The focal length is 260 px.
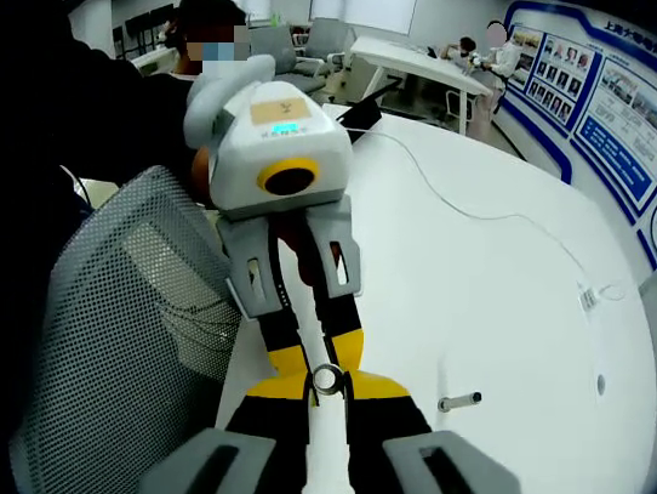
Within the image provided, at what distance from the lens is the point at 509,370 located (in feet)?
0.754

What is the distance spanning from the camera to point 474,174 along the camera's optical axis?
0.487 metres

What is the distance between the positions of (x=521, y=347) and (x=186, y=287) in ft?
1.321

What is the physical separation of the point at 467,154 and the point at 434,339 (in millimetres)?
497

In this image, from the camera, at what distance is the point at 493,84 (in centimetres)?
156.2

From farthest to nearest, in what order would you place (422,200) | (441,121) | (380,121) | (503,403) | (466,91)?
(441,121), (466,91), (380,121), (422,200), (503,403)

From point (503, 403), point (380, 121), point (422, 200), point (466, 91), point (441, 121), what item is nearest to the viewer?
point (503, 403)

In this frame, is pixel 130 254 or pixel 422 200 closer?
pixel 130 254

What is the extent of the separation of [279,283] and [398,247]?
21.7 cm

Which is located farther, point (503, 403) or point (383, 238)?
point (383, 238)

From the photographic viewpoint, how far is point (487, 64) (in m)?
1.562

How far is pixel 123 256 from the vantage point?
0.496 ft

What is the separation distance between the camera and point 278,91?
104 mm

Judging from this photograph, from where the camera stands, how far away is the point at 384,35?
9.774 feet

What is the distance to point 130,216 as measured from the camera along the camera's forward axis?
15.4cm

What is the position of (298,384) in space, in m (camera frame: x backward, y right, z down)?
(-0.090, -0.012, 0.054)

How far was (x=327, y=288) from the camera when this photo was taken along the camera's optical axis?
149 mm

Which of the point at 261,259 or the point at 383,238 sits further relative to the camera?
the point at 383,238

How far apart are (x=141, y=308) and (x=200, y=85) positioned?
0.570ft

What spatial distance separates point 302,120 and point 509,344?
1.115ft

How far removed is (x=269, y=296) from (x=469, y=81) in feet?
7.186

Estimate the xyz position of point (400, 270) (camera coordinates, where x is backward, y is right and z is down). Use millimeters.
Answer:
(-309, 89, 28)

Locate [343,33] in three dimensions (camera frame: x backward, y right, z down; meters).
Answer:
(-1.967, 0.153, -2.212)
